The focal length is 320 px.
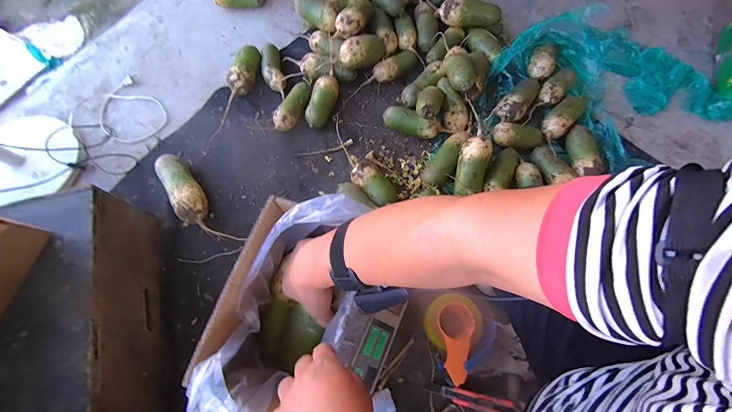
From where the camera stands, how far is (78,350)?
543 mm

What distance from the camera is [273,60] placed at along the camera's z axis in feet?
3.070

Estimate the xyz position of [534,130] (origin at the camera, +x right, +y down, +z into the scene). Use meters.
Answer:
(0.438, -0.195, 0.832)

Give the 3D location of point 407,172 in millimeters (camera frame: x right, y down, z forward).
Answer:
(111, -91, 859)

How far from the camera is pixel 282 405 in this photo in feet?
0.995

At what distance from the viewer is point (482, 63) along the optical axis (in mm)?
900

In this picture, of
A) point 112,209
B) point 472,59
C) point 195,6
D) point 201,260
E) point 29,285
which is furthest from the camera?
point 195,6

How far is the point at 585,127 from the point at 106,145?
1.310 metres

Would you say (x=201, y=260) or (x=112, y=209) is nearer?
(x=112, y=209)

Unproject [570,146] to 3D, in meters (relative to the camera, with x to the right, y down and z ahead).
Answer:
(0.539, -0.157, 0.843)

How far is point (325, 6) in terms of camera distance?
0.901 m

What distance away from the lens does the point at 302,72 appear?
92.0 centimetres

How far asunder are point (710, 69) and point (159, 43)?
5.498 feet

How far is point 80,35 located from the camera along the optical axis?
105.2cm

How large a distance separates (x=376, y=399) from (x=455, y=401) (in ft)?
0.542

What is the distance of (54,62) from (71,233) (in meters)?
0.779

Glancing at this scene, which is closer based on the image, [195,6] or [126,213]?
[126,213]

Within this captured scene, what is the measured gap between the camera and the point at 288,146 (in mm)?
887

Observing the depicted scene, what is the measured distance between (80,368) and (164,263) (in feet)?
0.910

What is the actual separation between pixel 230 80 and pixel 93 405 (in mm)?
770

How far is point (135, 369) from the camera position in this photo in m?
0.618

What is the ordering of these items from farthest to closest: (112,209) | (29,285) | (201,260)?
(201,260) > (112,209) > (29,285)

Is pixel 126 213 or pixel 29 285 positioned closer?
pixel 29 285
